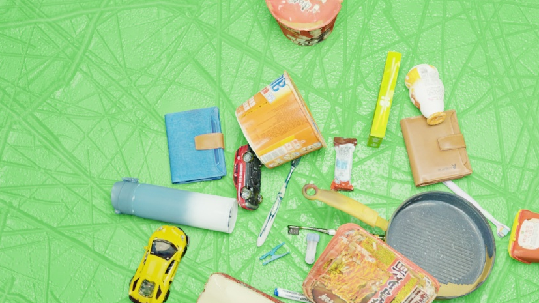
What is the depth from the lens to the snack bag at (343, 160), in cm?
109.7
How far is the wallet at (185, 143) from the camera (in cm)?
109.4
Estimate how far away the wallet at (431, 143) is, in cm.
109.1
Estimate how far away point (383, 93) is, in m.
1.065
